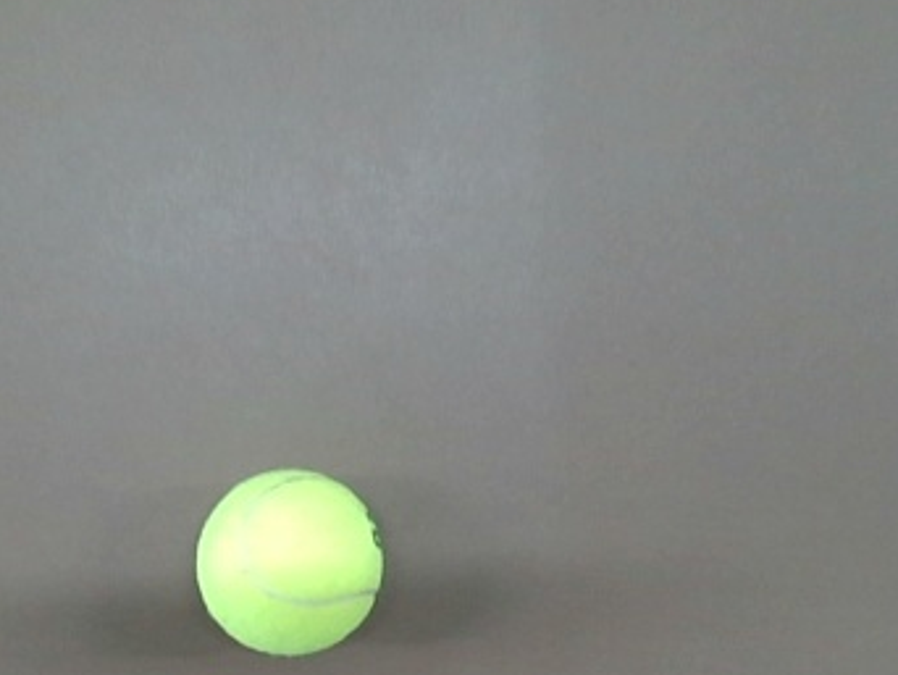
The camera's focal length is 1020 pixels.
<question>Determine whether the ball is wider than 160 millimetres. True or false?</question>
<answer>false</answer>
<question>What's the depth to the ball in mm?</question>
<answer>Approximately 355 millimetres.</answer>
